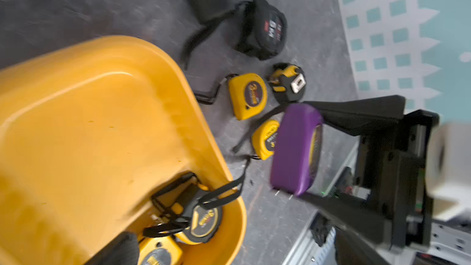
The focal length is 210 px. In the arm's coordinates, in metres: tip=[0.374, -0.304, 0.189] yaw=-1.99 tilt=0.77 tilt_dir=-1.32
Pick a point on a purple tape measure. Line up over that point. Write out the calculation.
Purple tape measure: pixel (298, 149)
Spot straight below the gripper: (138, 175)
Offset right in the picture ≈ 0.092 m
Offset up in the picture ≈ 0.032 m
Picture right, in the arm's axes = (cos(yaw), sin(yaw)) = (cos(-1.99), sin(-1.99)) = (-0.407, -0.913)
Picture up, in the arm's axes = (-sin(yaw), cos(yaw)) = (0.913, -0.407)
Move = offset right × picture right + offset up × picture up = 0.092 × (-0.407, -0.913) + 0.032 × (0.913, -0.407) = (-0.008, -0.097) m
Target = tip + move = (0.374, -0.304) + (-0.008, -0.097) = (0.366, -0.401) m
Distance to move = √((-0.008)² + (-0.097)²) = 0.097 m
Already lined up (within 0.02 m)? 0.097 ≥ 0.02, so no
